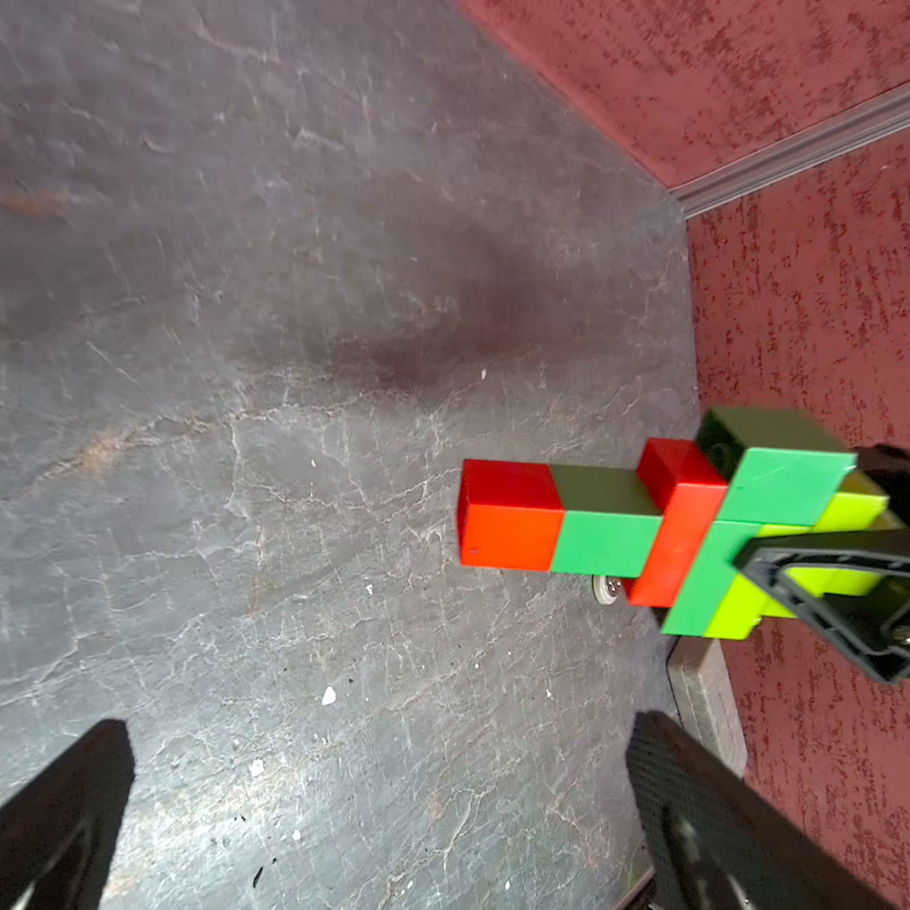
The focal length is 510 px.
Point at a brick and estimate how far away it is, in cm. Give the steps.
Location: (510, 509)
Opposite edges: (457, 511), (563, 519)
Apparent span = √((563 - 457)² + (519 - 511)²) = 106 px
True span ≈ 4.2 cm
Depth = focal length × true span / apparent span = 510 × 4.2 / 106 = 20.2 cm
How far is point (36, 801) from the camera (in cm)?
7.3
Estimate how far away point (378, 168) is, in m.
0.34
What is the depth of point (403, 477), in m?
0.33
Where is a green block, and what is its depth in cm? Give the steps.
Location: (611, 516)
Opposite edges: (564, 519), (659, 524)
Apparent span = √((659 - 564)² + (524 - 519)²) = 95 px
True span ≈ 3.8 cm
Depth = focal length × true span / apparent span = 510 × 3.8 / 95 = 20.4 cm
